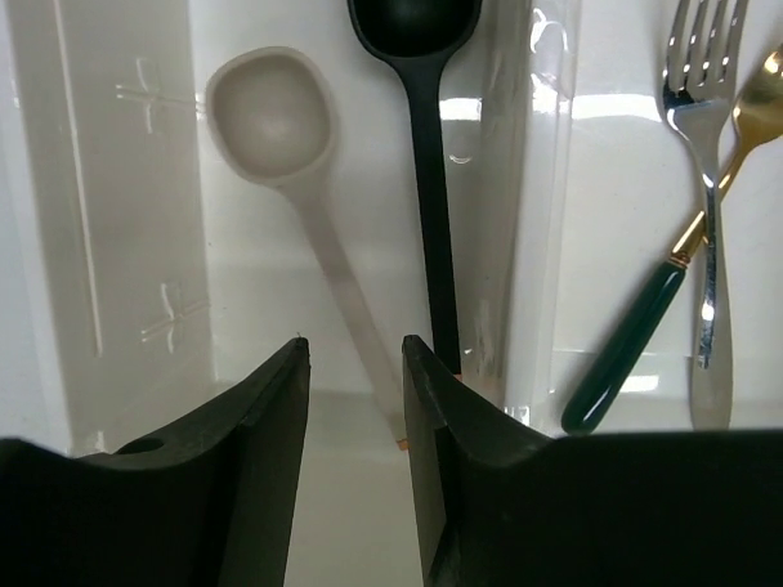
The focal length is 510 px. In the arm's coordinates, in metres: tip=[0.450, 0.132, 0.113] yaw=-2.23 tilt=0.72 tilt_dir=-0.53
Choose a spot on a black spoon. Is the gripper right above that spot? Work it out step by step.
Black spoon: pixel (435, 201)
Going straight down, the gripper lands at: (382, 297)
Gap right in the picture: about 0.022 m
Gap up in the picture: about 0.041 m
Picture right, in the arm's axes = (cos(yaw), sin(yaw)) = (cos(-2.23), sin(-2.23)) = (-0.612, -0.790)
Picture up, in the arm's axes = (-sin(yaw), cos(yaw)) = (0.790, -0.612)
Move = gap right * picture right + gap up * picture up = 0.022 * (-0.612, -0.790) + 0.041 * (0.790, -0.612) = (0.019, -0.042) m
Goal = tip + move = (0.450, 0.132) + (0.019, -0.042) = (0.469, 0.090) m
Length of the move = sqrt(0.019^2 + (-0.042)^2) = 0.046 m
Lined up (within 0.02 m)? 0.046 >= 0.02, so no
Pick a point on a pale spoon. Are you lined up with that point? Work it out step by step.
Pale spoon: pixel (268, 111)
Going straight down, the gripper lands at: (382, 297)
Gap right in the picture: about -0.044 m
Gap up in the picture: about 0.078 m
Picture right, in the arm's axes = (cos(yaw), sin(yaw)) = (cos(-2.23), sin(-2.23)) = (-0.612, -0.790)
Picture up, in the arm's axes = (-sin(yaw), cos(yaw)) = (0.790, -0.612)
Move = gap right * picture right + gap up * picture up = -0.044 * (-0.612, -0.790) + 0.078 * (0.790, -0.612) = (0.089, -0.013) m
Goal = tip + move = (0.450, 0.132) + (0.089, -0.013) = (0.539, 0.119) m
Length of the move = sqrt(0.089^2 + (-0.013)^2) = 0.090 m
Lined up (within 0.02 m)? 0.090 >= 0.02, so no
